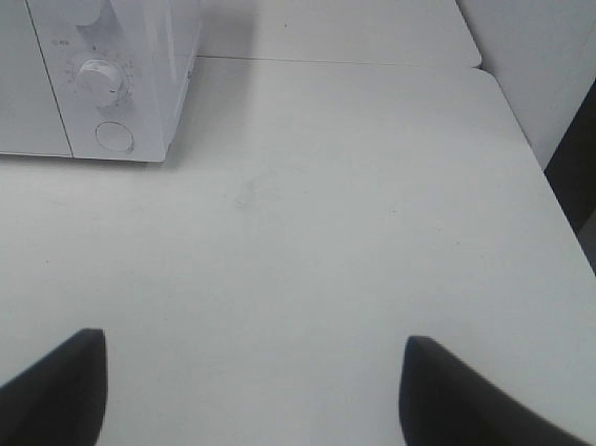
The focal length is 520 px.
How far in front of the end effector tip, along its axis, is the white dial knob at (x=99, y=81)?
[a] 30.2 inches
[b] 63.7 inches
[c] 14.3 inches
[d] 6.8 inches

[c] 14.3 inches

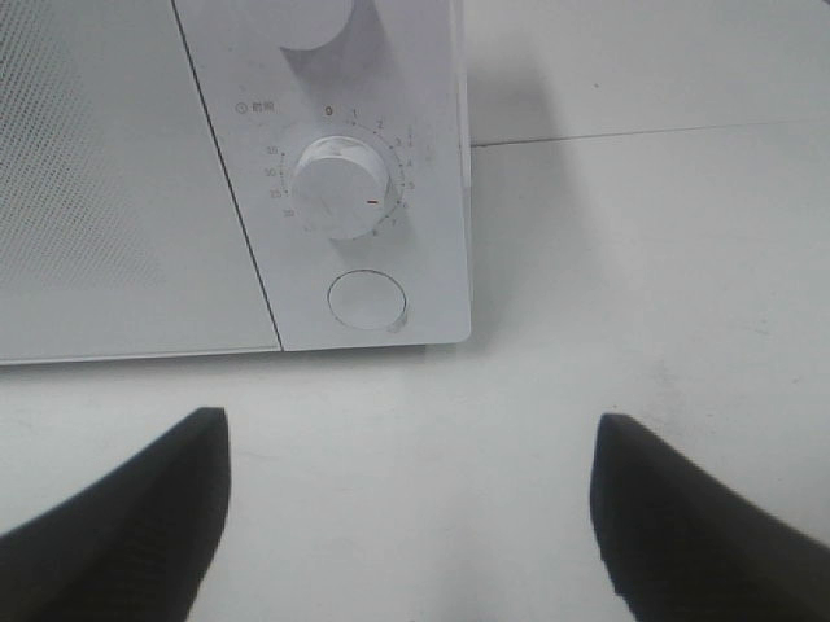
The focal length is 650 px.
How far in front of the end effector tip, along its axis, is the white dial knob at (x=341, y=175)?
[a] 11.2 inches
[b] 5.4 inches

[b] 5.4 inches

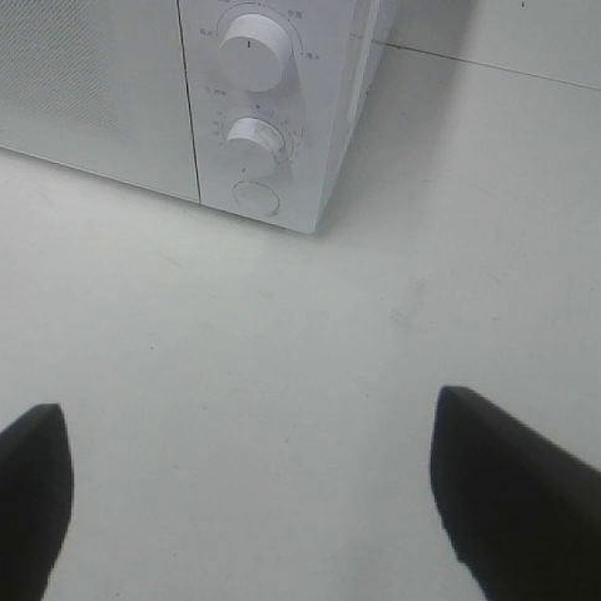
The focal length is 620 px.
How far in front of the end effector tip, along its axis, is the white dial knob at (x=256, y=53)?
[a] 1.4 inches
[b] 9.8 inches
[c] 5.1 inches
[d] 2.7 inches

[b] 9.8 inches

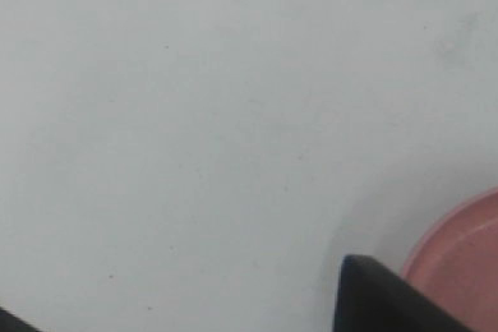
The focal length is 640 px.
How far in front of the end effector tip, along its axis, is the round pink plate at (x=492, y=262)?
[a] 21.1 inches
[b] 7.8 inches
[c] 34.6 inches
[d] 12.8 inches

[b] 7.8 inches

